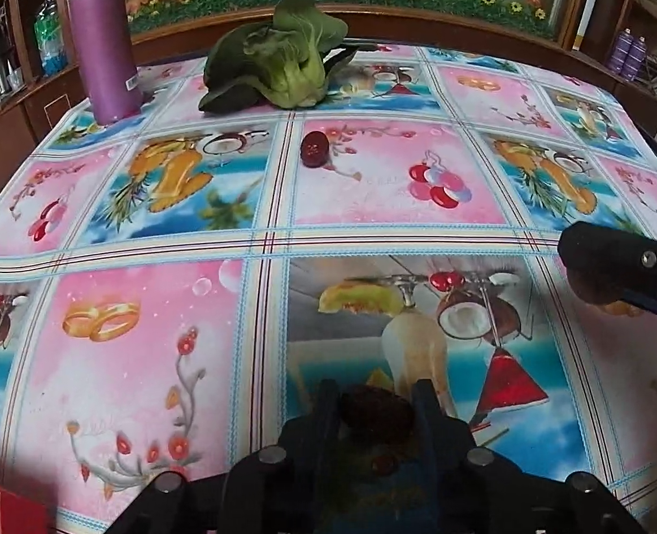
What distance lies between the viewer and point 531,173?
0.734ft

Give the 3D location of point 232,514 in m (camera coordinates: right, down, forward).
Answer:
(-0.020, 0.046, 0.052)

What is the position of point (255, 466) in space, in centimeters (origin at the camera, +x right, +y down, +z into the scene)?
(-1.8, 4.4, 6.7)

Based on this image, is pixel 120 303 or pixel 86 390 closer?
pixel 86 390

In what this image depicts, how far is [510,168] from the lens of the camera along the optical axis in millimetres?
226

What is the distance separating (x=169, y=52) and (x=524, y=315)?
47.98 inches

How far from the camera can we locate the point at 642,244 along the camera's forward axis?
0.237ft

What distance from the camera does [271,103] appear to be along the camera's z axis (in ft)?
0.945

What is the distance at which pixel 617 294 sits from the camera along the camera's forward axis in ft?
0.316

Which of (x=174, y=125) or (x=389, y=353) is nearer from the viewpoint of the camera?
(x=389, y=353)

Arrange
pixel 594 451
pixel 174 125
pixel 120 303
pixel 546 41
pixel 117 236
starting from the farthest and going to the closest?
pixel 546 41 > pixel 174 125 > pixel 117 236 > pixel 120 303 > pixel 594 451

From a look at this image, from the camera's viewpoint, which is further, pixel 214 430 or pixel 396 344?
pixel 396 344

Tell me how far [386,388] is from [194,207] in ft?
0.488

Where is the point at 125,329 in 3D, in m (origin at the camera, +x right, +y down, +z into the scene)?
(-0.097, 0.027, 0.143)

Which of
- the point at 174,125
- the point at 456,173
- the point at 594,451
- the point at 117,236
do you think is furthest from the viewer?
the point at 174,125

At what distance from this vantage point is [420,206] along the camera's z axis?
0.192 meters

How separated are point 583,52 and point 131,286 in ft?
5.574

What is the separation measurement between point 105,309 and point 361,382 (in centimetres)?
13.2

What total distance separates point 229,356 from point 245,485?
78 mm

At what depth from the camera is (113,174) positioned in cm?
23.0

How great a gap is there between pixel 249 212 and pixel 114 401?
120 millimetres

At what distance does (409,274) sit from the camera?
0.523ft

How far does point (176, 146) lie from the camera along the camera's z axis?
0.811ft
